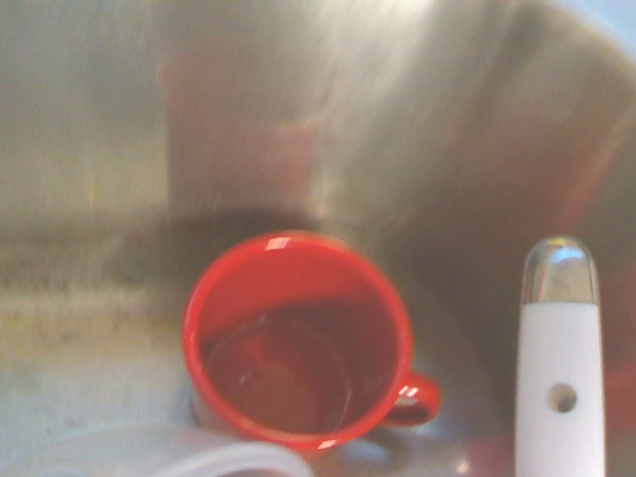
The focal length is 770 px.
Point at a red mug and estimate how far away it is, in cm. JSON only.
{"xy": [296, 333], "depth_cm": 39.6}
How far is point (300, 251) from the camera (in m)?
0.341
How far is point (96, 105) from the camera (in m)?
0.322
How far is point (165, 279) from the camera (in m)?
0.401
